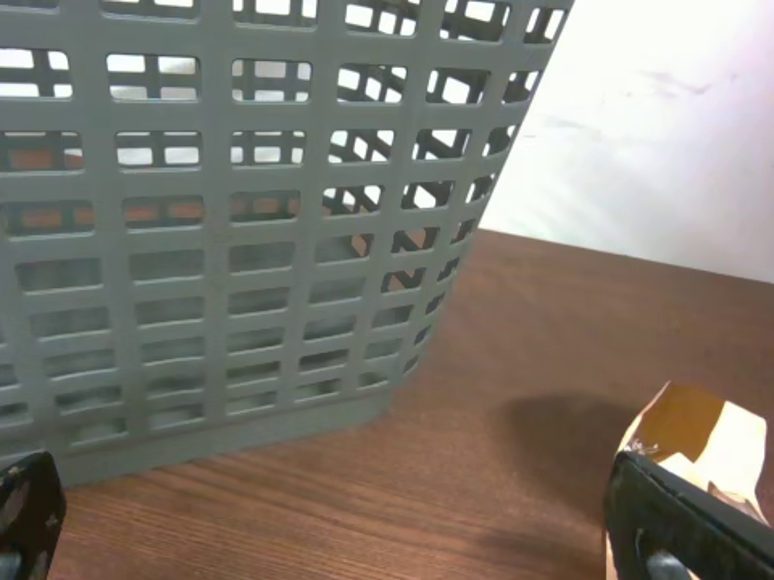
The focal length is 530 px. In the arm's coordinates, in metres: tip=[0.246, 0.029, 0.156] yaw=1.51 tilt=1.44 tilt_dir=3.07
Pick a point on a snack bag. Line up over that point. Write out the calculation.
Snack bag: at (700, 443)
Going straight down, the gripper lands: below the image
Gap right in the image ≈ 0.230 m
Gap up in the image ≈ 0.151 m
Image right, in the arm's axes = (cos(yaw), sin(yaw)) = (cos(1.51), sin(1.51)) = (0.061, 0.998)
Image up, in the arm's axes = (-sin(yaw), cos(yaw)) = (-0.998, 0.061)
Move = gap right * image right + gap up * image up = 0.230 * (0.061, 0.998) + 0.151 * (-0.998, 0.061) = (-0.137, 0.239) m
Target = tip + move = (0.246, 0.029) + (-0.137, 0.239) = (0.109, 0.268) m
Distance to move = sqrt((-0.137)^2 + 0.239^2) = 0.275 m
Lined up before the move (within 0.02 m)? 0.275 >= 0.02, so no
